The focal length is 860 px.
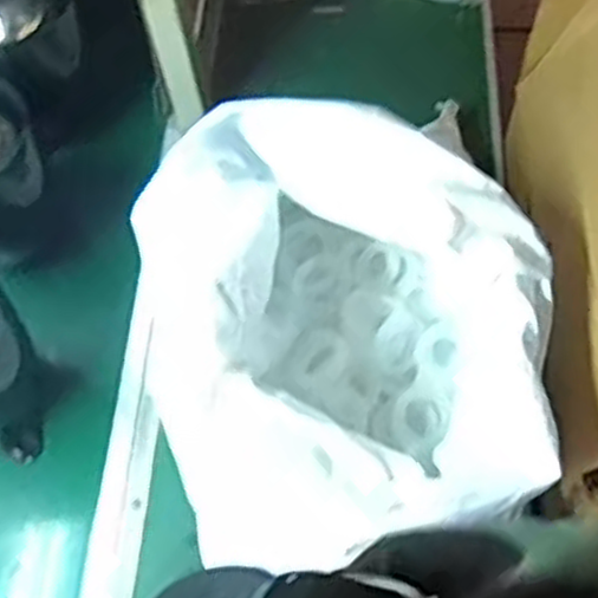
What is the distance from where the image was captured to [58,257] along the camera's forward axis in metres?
0.976

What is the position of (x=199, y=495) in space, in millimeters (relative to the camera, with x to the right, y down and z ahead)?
(-68, 139, 667)

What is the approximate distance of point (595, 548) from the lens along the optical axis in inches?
15.07

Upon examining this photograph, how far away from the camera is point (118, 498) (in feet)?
2.657

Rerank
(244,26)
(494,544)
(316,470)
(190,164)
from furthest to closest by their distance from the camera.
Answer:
(244,26)
(190,164)
(316,470)
(494,544)

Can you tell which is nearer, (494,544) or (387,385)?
(494,544)

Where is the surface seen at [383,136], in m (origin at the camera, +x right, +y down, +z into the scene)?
(0.068, -0.132, 0.688)

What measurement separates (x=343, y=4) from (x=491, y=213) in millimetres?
500

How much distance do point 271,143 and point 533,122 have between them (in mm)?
270

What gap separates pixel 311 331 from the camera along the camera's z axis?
83.8 centimetres

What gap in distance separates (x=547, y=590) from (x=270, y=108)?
457 mm

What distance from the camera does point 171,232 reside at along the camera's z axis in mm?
742

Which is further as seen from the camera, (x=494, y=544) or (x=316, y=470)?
(x=316, y=470)

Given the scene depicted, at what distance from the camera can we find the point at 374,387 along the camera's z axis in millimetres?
822

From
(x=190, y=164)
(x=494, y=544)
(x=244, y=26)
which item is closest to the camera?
(x=494, y=544)

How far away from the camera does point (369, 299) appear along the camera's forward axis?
848mm

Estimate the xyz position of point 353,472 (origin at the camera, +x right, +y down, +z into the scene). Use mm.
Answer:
(43, 126, 660)

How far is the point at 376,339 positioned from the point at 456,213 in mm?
192

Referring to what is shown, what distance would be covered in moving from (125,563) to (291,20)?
2.120ft

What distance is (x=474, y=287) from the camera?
0.685m

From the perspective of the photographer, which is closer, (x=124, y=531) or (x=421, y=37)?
(x=124, y=531)

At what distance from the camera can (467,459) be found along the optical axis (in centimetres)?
64.6

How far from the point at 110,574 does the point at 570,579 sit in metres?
0.490
